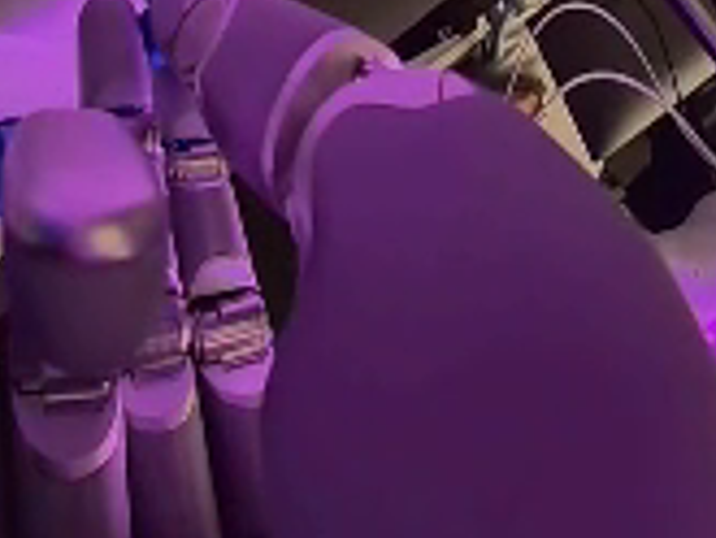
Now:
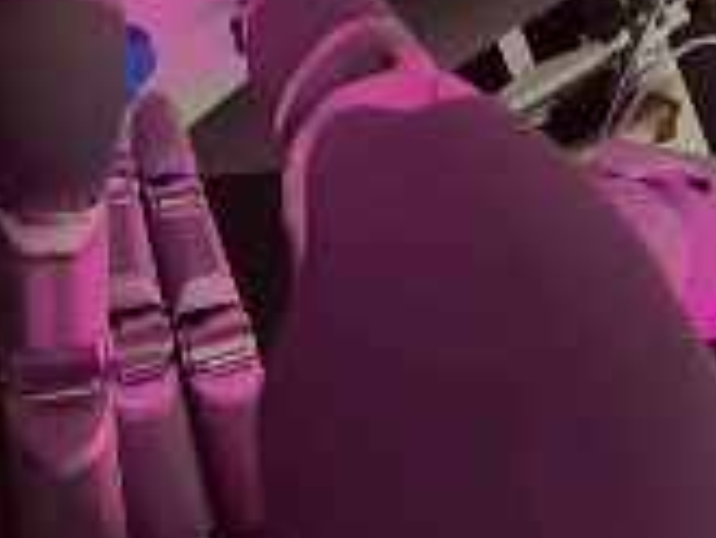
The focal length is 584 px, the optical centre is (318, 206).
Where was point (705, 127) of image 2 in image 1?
[573, 113]
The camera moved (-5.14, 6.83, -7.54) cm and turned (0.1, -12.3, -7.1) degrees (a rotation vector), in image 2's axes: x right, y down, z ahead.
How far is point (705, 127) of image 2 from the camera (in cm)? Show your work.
Same point in image 1: (573, 113)
Lens distortion: too large to triangulate
Estimated depth ≈ 128.8 cm
